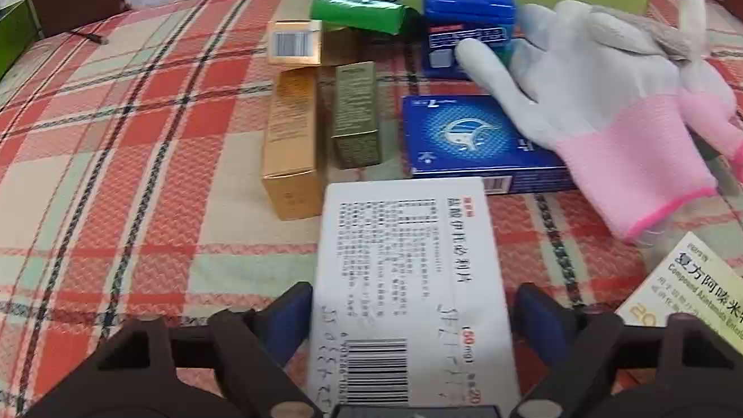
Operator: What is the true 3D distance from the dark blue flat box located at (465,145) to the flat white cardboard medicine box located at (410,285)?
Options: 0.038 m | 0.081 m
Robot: 0.081 m
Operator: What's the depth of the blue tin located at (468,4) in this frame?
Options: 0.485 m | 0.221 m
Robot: 0.221 m
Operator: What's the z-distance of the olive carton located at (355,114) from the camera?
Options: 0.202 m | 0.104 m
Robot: 0.202 m
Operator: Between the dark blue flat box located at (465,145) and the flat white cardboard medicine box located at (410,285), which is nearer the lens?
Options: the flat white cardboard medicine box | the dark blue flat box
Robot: the flat white cardboard medicine box
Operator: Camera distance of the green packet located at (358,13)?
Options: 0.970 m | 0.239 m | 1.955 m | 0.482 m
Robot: 0.239 m
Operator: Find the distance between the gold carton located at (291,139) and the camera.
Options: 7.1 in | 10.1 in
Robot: 7.1 in
